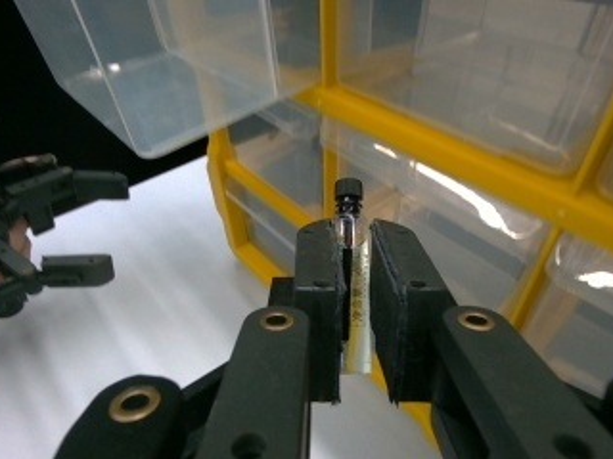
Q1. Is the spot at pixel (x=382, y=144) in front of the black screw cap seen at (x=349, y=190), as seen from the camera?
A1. no

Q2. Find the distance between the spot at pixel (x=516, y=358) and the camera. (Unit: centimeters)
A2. 6.0 centimeters

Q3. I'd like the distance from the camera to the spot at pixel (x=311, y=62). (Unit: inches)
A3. 7.9 inches

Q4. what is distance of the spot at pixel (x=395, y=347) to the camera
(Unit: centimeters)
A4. 8.0 centimeters

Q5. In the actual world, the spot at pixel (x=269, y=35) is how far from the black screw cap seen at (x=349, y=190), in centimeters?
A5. 11.1 centimeters

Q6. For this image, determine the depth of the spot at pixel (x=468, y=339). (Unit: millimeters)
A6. 64 millimeters

